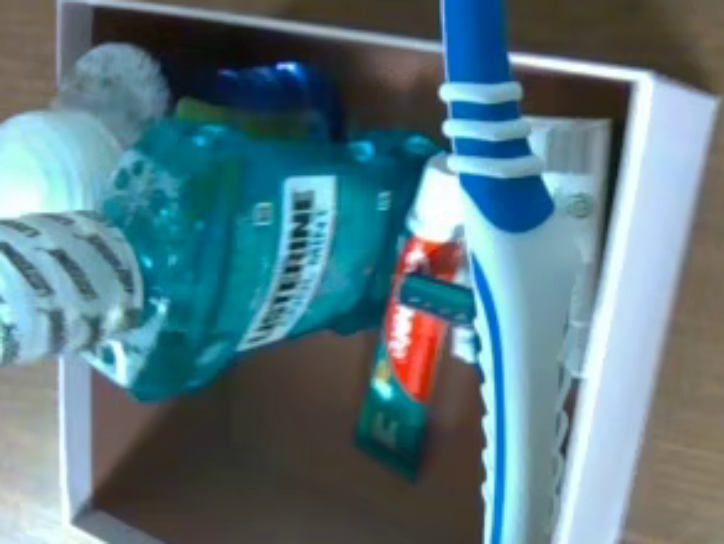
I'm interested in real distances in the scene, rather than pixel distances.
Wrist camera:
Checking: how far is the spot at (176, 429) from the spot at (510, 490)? approximately 29.1 cm
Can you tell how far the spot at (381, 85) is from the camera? approximately 31.8 cm
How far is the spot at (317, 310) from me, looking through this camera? approximately 27.1 cm
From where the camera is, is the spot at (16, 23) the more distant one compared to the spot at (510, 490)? yes
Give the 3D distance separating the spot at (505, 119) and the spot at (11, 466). approximately 47.7 cm
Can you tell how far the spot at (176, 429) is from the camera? approximately 35.6 cm
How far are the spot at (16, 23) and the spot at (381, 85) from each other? approximately 21.5 cm
